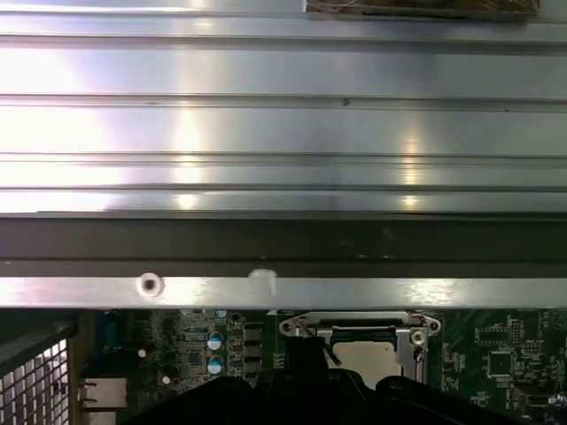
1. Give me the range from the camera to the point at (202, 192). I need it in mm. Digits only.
247
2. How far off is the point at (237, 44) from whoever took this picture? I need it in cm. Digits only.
23.6
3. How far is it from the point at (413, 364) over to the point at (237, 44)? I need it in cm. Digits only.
23.7
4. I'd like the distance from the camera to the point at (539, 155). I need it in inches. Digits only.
9.8
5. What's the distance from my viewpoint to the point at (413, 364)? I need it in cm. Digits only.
21.7
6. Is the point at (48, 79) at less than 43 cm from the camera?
Yes.
